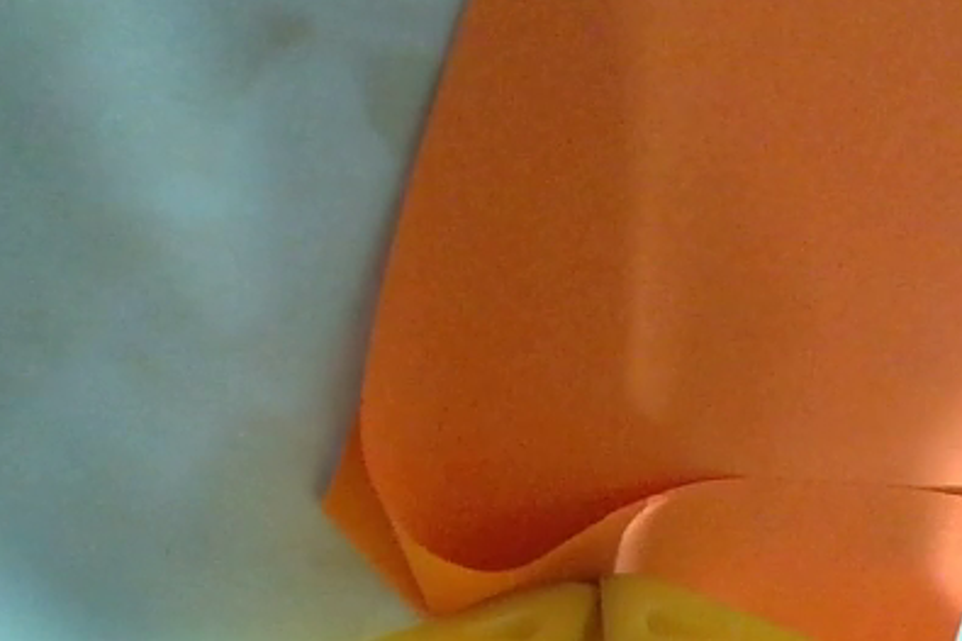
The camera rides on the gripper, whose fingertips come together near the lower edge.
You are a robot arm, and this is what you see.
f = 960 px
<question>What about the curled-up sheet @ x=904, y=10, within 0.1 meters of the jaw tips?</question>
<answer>Yes.</answer>
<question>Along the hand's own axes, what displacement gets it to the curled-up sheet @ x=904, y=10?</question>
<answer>0.025 meters right, 0.057 meters up, 0.008 meters forward.</answer>
